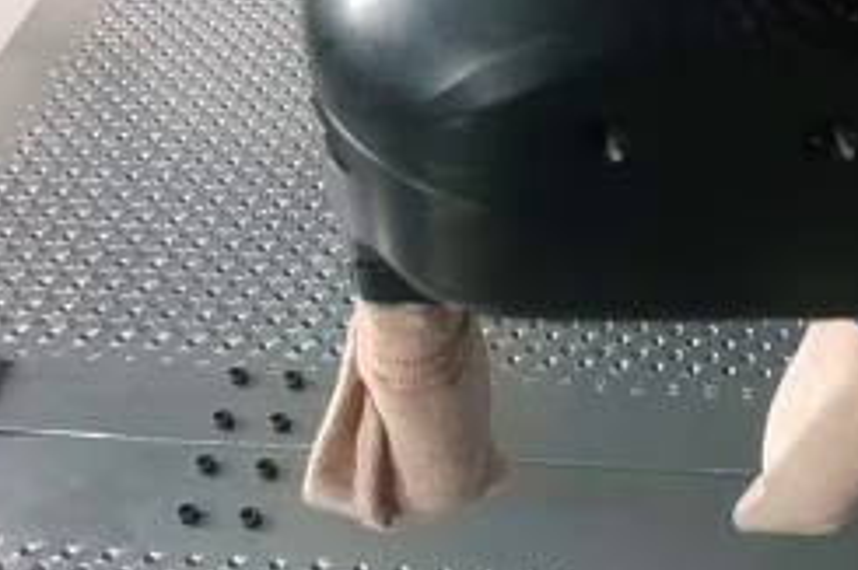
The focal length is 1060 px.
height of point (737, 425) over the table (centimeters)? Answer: 0.0 cm
